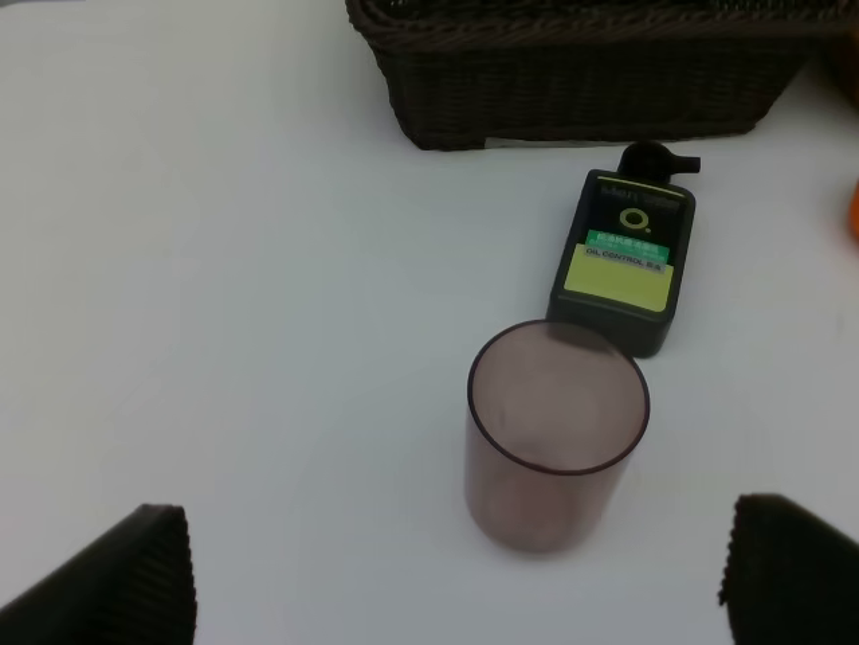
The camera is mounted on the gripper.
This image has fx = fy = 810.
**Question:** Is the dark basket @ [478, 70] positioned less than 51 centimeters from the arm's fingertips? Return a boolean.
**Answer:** True

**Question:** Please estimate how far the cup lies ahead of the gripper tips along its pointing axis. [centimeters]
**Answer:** About 21.7 centimeters.

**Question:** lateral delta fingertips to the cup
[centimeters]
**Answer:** Right by 5.2 centimeters.

